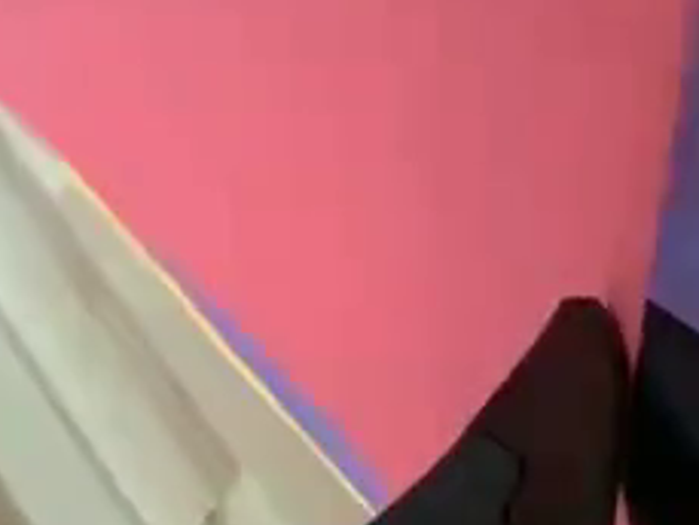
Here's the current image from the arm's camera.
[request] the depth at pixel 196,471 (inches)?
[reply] ~11.7 in.
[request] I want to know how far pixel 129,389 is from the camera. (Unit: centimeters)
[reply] ~31.0 cm.
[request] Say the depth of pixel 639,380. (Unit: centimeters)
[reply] ~8.3 cm.
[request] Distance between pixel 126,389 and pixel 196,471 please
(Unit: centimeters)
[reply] ~3.4 cm.
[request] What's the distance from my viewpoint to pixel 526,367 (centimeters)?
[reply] ~8.5 cm.
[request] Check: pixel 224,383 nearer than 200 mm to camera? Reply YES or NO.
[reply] NO.
